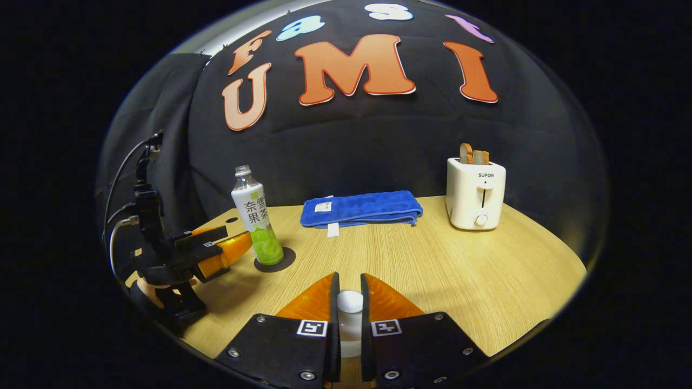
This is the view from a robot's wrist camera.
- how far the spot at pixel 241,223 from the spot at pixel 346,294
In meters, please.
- They're about 0.628 metres apart.
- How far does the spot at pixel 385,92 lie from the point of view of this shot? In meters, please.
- 0.452 metres, roughly.
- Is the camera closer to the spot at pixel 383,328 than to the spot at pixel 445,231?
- Yes.
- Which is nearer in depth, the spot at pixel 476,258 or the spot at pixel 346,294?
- The spot at pixel 346,294 sits closer.
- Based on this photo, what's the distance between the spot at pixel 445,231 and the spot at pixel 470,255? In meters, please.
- Roughly 0.120 metres.
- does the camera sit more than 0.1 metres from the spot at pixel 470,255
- Yes.
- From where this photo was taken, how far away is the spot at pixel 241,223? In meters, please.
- Somewhere near 0.586 metres.
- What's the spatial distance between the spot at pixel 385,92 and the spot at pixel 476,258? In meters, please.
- Approximately 0.571 metres.
